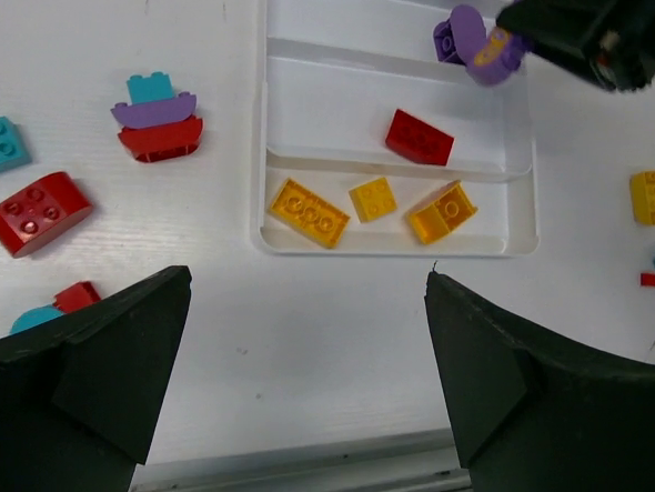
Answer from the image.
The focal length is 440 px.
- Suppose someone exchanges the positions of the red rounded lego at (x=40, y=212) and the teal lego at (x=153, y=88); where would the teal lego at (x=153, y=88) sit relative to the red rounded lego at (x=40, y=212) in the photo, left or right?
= left
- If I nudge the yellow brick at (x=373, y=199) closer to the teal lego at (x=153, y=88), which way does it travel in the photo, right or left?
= left
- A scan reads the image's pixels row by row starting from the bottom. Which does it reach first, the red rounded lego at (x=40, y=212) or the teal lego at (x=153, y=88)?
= the red rounded lego
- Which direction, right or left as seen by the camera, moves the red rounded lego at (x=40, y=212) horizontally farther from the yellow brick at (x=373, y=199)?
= left
